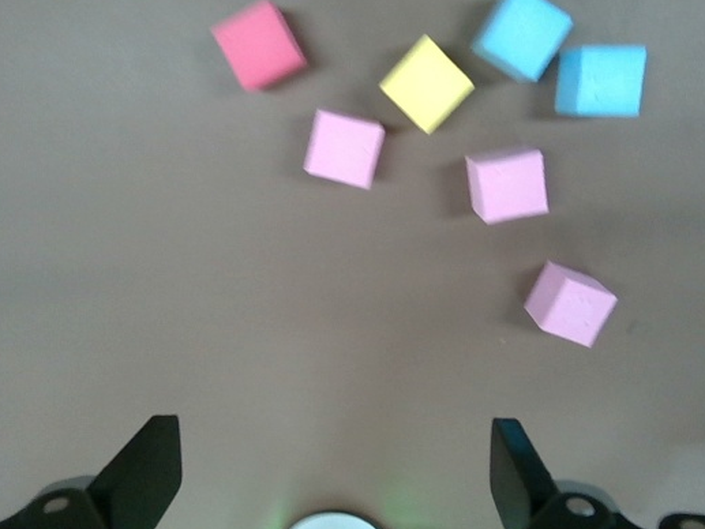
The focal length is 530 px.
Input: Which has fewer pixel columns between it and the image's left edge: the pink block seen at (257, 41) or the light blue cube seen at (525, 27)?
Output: The pink block
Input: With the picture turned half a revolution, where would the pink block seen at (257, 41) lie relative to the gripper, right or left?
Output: Right
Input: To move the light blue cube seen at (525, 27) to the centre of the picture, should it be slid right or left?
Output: Left
